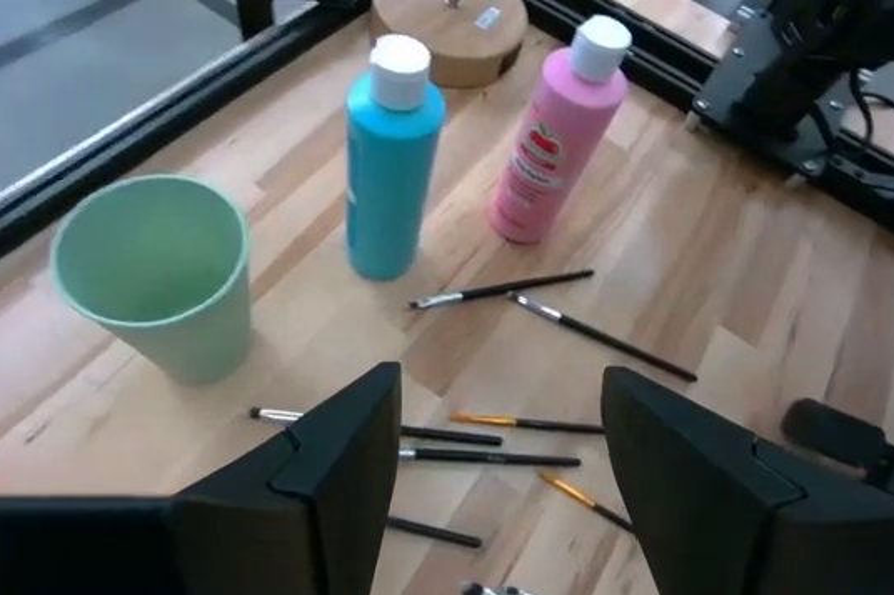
Side of the tall pink bottle located at column 581, row 90 with respect to the end effector: left or right?
Right.

remaining fingertip advance to the tall pink bottle located at column 581, row 90?
Approximately 22.1 cm.

How much space is there between your fingertips and the white cap located at column 604, row 35?
Approximately 24.2 cm.

Please find the distance between the green cup located at column 152, row 242 and the gripper's fingertips.
Approximately 24.5 cm.

